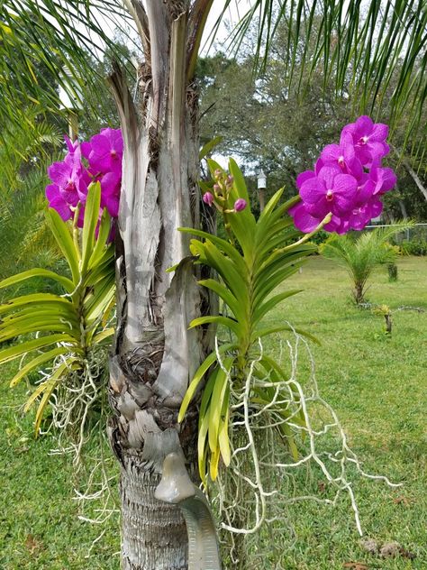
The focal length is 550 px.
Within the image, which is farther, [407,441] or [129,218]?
[407,441]

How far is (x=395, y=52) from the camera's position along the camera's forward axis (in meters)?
1.10

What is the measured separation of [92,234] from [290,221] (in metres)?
0.36

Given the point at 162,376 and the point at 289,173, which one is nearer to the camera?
the point at 162,376

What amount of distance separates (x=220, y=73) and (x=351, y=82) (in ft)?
52.8

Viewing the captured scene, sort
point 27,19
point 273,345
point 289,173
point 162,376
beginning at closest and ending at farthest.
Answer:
1. point 162,376
2. point 27,19
3. point 273,345
4. point 289,173

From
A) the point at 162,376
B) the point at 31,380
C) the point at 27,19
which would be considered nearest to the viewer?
the point at 162,376

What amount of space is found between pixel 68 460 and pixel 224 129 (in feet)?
56.3

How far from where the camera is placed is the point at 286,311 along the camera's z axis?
7637 mm

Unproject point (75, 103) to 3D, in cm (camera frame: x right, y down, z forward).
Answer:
(-34, -44, 135)

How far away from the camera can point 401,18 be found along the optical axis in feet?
3.31

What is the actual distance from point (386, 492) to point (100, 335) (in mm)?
2109

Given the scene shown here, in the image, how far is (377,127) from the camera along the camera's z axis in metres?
0.96

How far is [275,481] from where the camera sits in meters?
1.16

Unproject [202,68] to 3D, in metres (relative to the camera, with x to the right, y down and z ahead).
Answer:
(-0.33, -6.36, 16.27)

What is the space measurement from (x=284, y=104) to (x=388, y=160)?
3842mm

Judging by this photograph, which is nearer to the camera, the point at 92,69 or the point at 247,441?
the point at 247,441

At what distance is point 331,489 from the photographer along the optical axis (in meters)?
2.75

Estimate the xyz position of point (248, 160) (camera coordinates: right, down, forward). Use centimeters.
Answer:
(128, -461, 2038)

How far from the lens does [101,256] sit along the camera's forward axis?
1021 mm

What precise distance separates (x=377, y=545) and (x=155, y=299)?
1895 millimetres

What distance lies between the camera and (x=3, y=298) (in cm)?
454

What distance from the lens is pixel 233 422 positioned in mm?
1007
